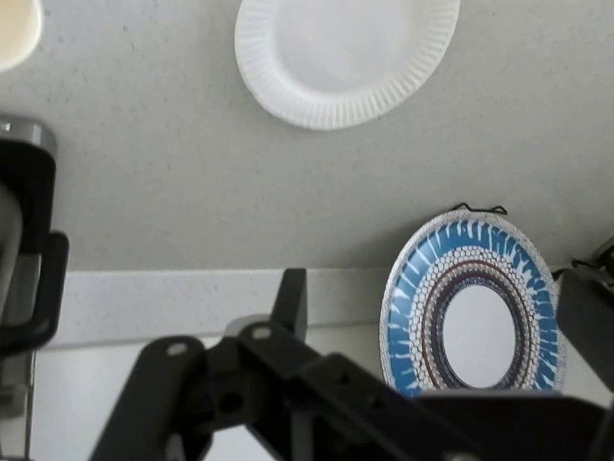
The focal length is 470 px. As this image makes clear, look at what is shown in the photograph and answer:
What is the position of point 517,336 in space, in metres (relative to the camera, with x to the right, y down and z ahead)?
(0.371, 0.187, 0.800)

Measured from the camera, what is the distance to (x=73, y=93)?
17.68 inches

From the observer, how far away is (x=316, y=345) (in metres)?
0.74

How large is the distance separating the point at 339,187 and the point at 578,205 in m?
0.54

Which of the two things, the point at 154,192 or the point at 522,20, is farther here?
the point at 154,192

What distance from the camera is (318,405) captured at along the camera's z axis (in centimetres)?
8.7

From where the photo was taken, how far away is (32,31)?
0.29m

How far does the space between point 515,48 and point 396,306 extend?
0.38m

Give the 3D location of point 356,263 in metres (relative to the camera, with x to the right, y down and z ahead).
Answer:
(0.090, 0.059, 0.838)

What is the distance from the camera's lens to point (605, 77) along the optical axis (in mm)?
605

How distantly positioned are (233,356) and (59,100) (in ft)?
1.40

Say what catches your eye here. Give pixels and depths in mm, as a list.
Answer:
- disc [471, 304]: 769 mm

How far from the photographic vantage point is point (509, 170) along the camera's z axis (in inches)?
28.63

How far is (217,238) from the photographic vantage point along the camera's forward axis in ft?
2.22

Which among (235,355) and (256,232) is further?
(256,232)

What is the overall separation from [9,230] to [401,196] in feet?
1.62

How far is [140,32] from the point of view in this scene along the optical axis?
16.43 inches

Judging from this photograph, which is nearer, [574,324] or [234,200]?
[574,324]
